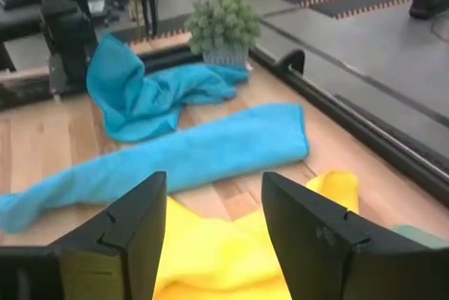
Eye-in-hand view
would 30 in of forward travel leave the gripper short of the blue strip located at [164, 162]
Write 1 for yes and 0 for no.
0
Determine the left-right offset of the blue strip located at [164, 162] from the fingertips. Use inches. Tell me briefly.
Something like 1.6 in left.
